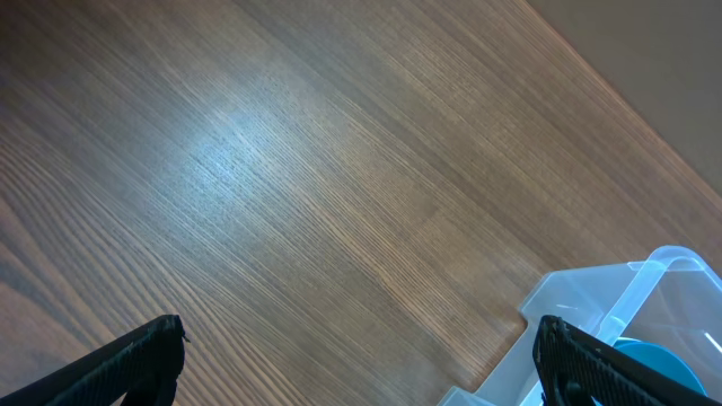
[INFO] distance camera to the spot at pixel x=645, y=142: 452 mm
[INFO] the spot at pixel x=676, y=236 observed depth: 437 mm
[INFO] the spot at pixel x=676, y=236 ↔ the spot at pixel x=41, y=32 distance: 718 mm
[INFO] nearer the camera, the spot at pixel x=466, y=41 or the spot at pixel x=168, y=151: the spot at pixel x=168, y=151
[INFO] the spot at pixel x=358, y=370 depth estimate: 344 mm
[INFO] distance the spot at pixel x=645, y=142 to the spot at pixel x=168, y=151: 549 mm
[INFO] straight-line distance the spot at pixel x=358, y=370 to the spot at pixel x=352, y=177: 187 mm
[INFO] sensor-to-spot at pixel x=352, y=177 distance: 375 mm
